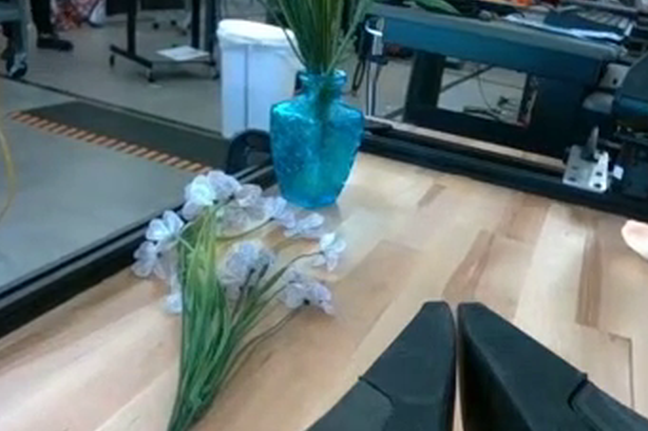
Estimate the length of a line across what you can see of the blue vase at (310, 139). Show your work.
Physical size ≈ 8.2 cm
Endpoints: (272, 139), (360, 139)
Apparent size = 360 − 272 = 88 px
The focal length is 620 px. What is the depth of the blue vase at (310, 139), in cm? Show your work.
Distance from the camera = focal length × physical size ÷ apparent size = 620 × 8.2 ÷ 88 = 57.8 cm
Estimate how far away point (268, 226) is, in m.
0.543
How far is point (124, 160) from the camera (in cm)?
295.0
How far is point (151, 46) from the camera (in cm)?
478.8
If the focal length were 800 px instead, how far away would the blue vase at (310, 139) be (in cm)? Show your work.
Distance from the camera = focal length × physical size ÷ apparent size = 800 × 8.2 ÷ 88 = 74.5 cm
